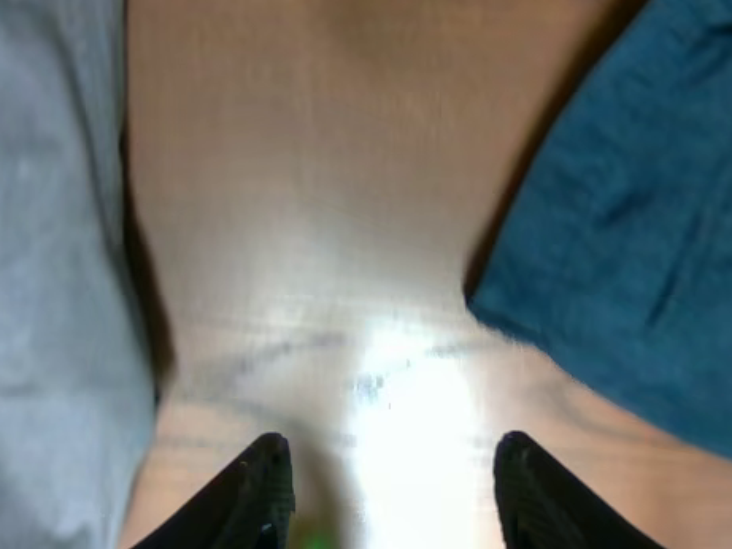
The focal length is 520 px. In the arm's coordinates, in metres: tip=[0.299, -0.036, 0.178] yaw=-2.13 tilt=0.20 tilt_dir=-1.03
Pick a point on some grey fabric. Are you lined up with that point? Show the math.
Grey fabric: at (18, 400)
Going straight down, the gripper lands at: (361, 240)
Gap right in the picture ≈ -0.173 m
Gap up in the picture ≈ -0.073 m
Picture right, in the arm's axes = (cos(yaw), sin(yaw)) = (cos(-2.13), sin(-2.13)) = (-0.531, -0.848)
Picture up, in the arm's axes = (-sin(yaw), cos(yaw)) = (0.848, -0.531)
Move = gap right · picture right + gap up · picture up = -0.173 · (-0.531, -0.848) + (-0.073) · (0.848, -0.531) = (0.030, 0.185) m
New position = tip + move = (0.299, -0.036) + (0.030, 0.185) = (0.329, 0.149) m
Length of the move = √(0.030² + 0.185²) = 0.187 m
Lined up (within 0.02 m)? 0.187 ≥ 0.02, so no
